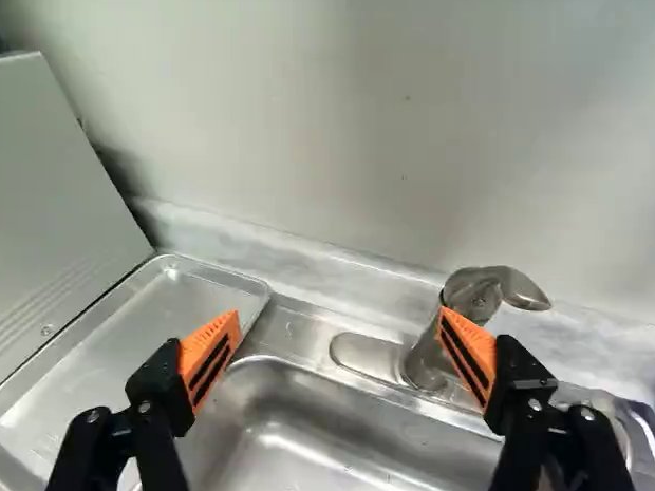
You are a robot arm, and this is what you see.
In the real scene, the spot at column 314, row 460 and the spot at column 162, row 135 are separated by 57.0 cm, point to point.
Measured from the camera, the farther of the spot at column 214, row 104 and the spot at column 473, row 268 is the spot at column 214, row 104.
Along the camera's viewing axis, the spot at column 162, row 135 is 37.9 cm out.
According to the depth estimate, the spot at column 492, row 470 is 30.8 cm from the camera.
